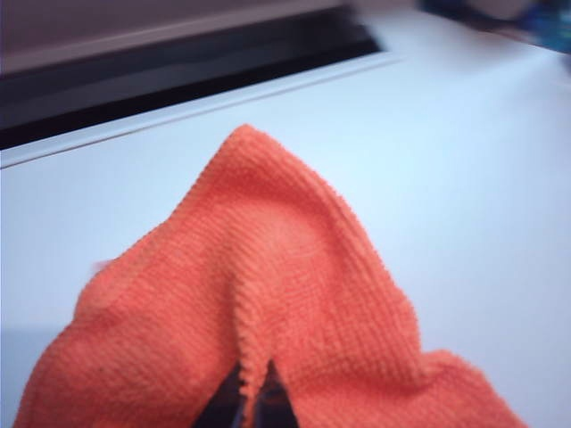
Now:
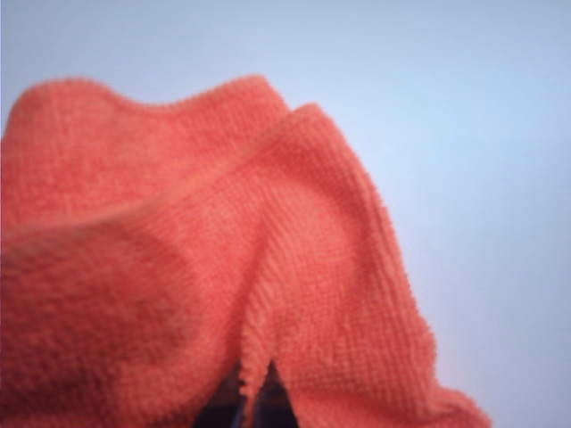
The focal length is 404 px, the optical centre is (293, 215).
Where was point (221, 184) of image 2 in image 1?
moved
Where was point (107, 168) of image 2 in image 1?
out of view
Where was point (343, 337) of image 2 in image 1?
moved
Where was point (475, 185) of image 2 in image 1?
out of view
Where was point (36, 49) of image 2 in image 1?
out of view
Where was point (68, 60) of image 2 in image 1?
out of view
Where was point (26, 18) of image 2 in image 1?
out of view
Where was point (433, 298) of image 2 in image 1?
out of view
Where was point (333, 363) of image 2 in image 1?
moved
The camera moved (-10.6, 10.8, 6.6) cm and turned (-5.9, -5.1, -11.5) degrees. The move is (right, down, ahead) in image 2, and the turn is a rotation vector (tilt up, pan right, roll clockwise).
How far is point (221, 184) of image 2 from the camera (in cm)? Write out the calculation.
Same point in image 1: it moved, so can't triangulate
Depth by eye ≈ 12.5 cm
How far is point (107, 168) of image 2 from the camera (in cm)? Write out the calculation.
Same point in image 1: out of view, so can't triangulate
Depth by eye ≈ 12.1 cm
